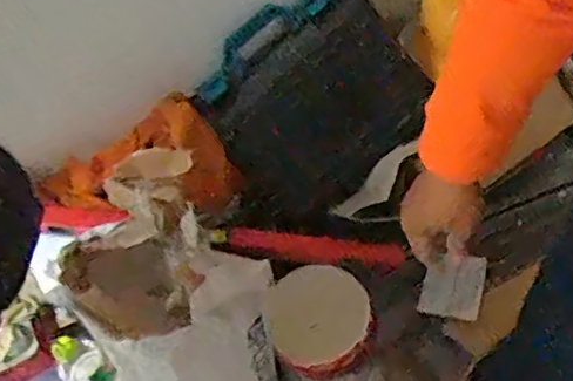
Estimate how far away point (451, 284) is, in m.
1.091
